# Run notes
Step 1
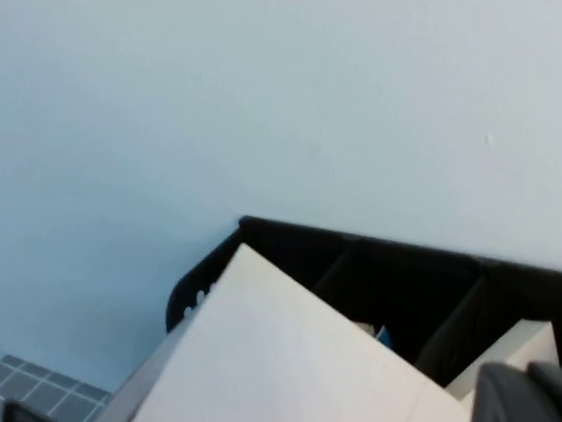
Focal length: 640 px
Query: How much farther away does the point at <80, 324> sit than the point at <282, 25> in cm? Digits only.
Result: 27.8
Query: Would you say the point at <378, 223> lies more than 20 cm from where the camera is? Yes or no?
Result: yes
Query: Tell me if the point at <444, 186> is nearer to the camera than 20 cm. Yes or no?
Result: no
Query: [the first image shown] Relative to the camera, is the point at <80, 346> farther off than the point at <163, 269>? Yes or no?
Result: yes
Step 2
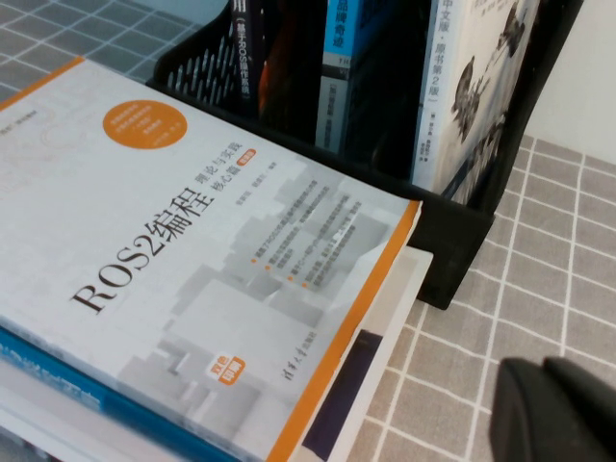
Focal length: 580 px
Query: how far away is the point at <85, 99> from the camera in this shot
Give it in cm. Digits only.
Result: 38.4
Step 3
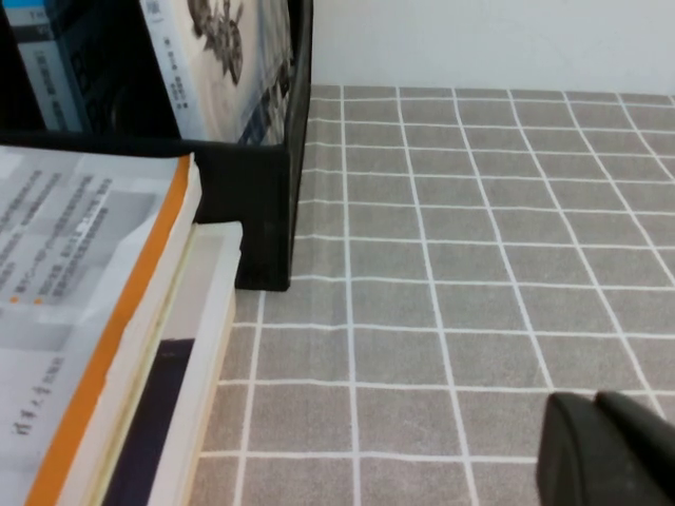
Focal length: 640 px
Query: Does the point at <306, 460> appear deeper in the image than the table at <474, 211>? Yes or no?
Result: no
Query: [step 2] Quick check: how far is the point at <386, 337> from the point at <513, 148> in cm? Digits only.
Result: 18.3
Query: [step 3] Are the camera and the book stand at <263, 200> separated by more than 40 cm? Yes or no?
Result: no
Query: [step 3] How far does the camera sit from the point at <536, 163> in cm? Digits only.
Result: 48.8
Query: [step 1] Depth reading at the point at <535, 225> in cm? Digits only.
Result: 34.9
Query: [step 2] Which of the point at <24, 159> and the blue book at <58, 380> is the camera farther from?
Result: point at <24, 159>
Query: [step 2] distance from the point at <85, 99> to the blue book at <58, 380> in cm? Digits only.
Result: 19.7
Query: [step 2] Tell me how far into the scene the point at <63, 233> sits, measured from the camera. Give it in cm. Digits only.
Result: 30.5
